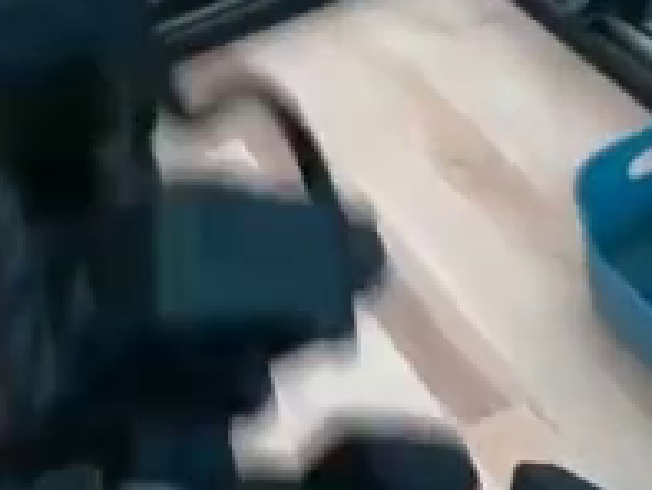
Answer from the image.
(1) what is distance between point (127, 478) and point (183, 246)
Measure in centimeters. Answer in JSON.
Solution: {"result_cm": 6.4}
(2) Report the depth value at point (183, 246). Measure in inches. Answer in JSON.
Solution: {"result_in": 8.3}
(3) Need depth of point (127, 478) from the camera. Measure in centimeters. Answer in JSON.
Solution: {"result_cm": 24.2}
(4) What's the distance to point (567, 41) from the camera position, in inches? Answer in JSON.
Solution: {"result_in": 30.3}
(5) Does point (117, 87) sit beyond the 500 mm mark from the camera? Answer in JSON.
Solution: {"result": false}
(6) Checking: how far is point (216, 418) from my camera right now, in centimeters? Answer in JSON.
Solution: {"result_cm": 25.1}
